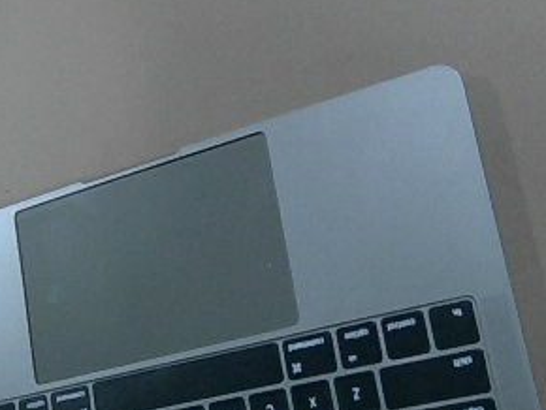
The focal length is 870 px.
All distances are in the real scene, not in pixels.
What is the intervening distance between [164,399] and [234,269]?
0.065m

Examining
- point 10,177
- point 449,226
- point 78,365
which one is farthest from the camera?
point 10,177

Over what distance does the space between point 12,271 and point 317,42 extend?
7.16 inches

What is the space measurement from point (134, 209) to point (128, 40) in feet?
0.279

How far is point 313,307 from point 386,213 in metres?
0.048

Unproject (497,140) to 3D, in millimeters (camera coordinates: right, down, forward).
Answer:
(87, -25, 341)

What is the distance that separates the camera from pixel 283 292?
1.178 ft

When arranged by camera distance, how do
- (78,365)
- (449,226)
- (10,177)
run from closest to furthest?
(449,226), (78,365), (10,177)

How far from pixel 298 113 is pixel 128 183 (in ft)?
0.285

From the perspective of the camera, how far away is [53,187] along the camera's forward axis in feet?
1.400

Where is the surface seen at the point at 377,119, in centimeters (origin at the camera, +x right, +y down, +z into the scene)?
(4.2, -3.4, 35.4)

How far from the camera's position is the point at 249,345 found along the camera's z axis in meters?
0.361

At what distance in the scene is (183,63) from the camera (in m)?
0.406

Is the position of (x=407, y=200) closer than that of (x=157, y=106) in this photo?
Yes

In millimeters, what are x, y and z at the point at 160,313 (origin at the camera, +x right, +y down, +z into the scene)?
(-49, 48, 381)

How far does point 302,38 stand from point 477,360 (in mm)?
157

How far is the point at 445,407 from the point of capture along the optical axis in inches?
12.79

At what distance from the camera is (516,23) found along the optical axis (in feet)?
1.134

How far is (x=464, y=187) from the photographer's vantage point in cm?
33.6

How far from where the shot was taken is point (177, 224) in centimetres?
38.4

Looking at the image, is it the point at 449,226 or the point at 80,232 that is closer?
the point at 449,226

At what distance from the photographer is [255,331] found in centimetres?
36.1

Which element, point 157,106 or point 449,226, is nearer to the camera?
point 449,226
